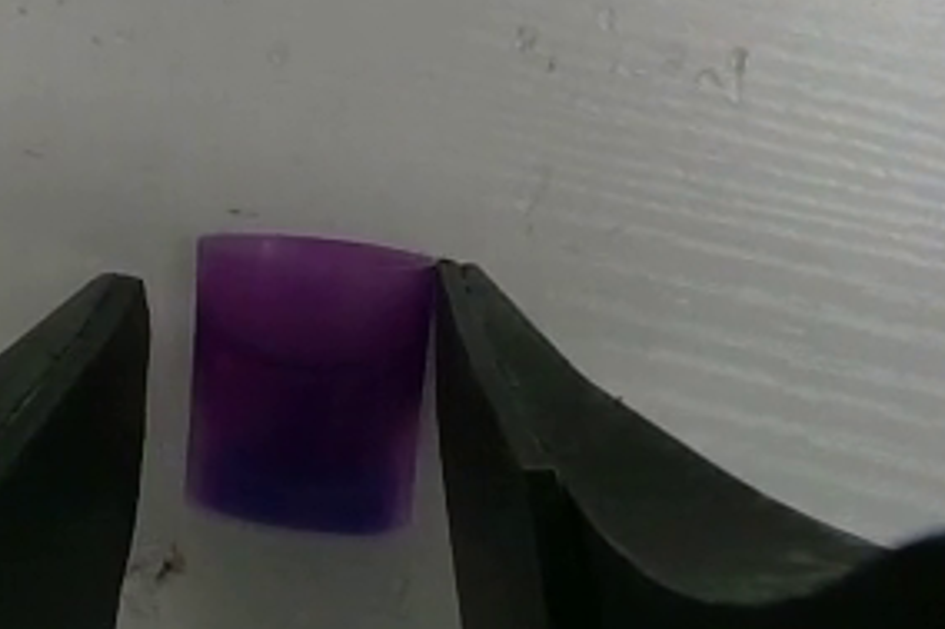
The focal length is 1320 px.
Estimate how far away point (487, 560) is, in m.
0.10
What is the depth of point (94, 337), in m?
0.12
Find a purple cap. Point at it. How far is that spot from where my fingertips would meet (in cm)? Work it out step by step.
Where the fingertips would meet: pixel (289, 300), depth ≈ 14.9 cm
Purple cap: pixel (311, 327), depth ≈ 14.3 cm
Ahead = object depth − fingertip depth = 14.3 − 14.9 = -0.6 cm
Right of the fingertips ≈ 0.3 cm
Down from the fingertips ≈ 0.2 cm
Distance = √(ahead² + right² + down²) = √((-0.6)² + 0.3² + 0.2²) = 0.7 cm
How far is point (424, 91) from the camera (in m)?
0.15
